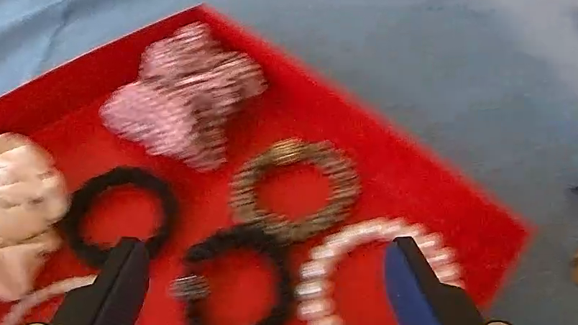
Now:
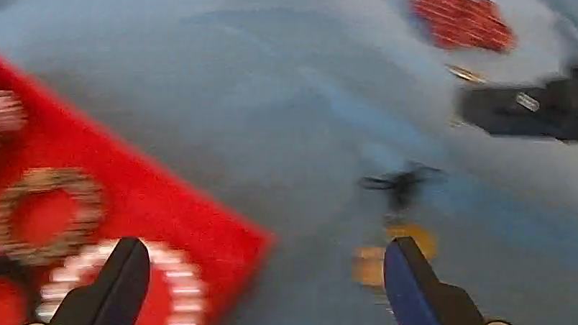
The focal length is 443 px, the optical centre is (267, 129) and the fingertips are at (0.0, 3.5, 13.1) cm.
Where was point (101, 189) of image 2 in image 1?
[355, 166]
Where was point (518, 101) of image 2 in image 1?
out of view
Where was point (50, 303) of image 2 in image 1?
[310, 279]
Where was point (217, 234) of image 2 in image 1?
[478, 223]
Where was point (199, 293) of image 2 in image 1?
[462, 278]
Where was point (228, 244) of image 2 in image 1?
[487, 234]
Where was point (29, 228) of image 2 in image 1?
[275, 200]
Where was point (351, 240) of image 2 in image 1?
[568, 244]
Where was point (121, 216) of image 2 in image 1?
[377, 196]
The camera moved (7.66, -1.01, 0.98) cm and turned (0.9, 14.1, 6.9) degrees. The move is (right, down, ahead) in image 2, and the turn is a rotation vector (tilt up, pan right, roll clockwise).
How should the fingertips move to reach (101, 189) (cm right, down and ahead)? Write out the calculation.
Match in image 1: (355, 166)
Lens distortion: too large to triangulate
Depth ~ 21.6 cm
Right of the camera ~ -8.6 cm
Down from the camera ~ 3.1 cm
From the fingertips = (right, down, depth) - fingertips = (-8.6, 3.1, 21.6) - (0.0, 3.5, 13.1) = (-8.6, -0.4, 8.5) cm
Is that point where the fingertips would close? no
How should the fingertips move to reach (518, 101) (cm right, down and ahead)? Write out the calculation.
Match in image 1: out of view, so can't triangulate
Depth ~ 17.0 cm
Right of the camera ~ 10.9 cm
Down from the camera ~ -1.2 cm
From the fingertips = (right, down, depth) - fingertips = (10.9, -1.2, 17.0) - (0.0, 3.5, 13.1) = (10.9, -4.7, 3.9) cm
Is that point where the fingertips would close? no
